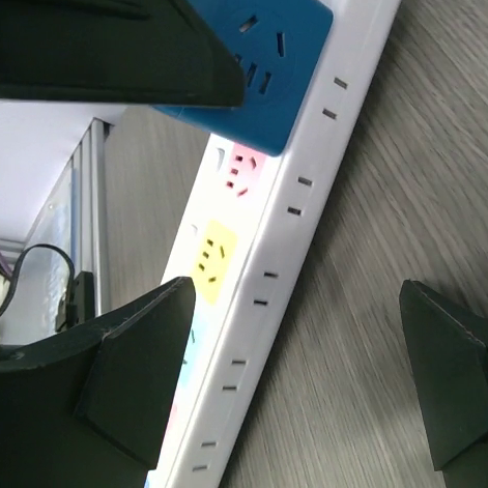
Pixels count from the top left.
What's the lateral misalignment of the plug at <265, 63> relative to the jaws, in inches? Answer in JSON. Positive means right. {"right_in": -0.4}
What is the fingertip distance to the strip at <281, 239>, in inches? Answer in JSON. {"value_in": 1.0}
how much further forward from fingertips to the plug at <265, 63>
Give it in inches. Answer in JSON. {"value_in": 2.1}
